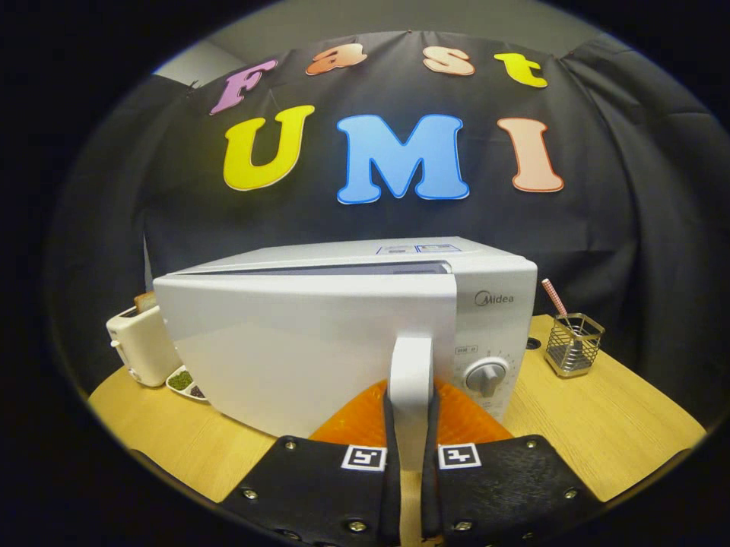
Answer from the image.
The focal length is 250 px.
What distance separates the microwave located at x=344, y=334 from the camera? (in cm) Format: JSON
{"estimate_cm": 14.0}

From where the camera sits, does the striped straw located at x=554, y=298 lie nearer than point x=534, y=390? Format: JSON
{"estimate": false}

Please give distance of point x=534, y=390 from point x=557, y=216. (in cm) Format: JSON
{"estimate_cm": 51.0}

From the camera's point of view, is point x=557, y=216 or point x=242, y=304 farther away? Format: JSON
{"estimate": "point x=557, y=216"}

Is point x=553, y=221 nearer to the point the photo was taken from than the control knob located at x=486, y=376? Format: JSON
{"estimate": false}

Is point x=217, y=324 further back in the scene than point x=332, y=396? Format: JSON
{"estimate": true}

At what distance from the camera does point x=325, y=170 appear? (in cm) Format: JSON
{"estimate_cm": 60.7}

